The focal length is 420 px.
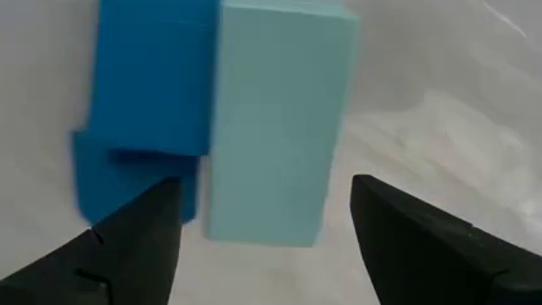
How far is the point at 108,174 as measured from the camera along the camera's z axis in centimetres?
12.2

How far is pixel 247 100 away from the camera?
0.103 metres

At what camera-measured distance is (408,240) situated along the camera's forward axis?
8.5 cm

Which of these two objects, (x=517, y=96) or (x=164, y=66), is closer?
(x=164, y=66)

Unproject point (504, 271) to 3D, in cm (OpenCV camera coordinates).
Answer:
(3.5, 1.8, 6.6)

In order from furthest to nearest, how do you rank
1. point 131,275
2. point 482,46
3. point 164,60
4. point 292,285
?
point 292,285
point 482,46
point 164,60
point 131,275

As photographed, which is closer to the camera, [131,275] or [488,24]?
[131,275]

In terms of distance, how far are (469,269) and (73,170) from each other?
0.118 metres

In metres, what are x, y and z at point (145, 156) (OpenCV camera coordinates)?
(-0.037, 0.001, 0.119)

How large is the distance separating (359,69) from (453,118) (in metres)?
0.035

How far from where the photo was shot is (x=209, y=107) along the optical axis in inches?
4.27

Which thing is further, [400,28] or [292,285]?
[292,285]

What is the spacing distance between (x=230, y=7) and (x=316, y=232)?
2.64 inches

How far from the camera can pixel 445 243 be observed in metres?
0.074

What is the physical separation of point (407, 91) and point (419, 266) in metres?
0.064

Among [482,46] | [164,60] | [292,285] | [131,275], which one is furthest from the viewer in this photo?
[292,285]

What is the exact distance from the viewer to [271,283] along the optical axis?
0.162 m

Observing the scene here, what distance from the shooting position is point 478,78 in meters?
0.129

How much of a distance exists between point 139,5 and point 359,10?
0.061 meters

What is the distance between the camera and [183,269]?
6.17 inches

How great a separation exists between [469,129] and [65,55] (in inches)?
5.00

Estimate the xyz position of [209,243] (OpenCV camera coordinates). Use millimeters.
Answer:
(-23, 33, 152)

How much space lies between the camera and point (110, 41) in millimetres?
102
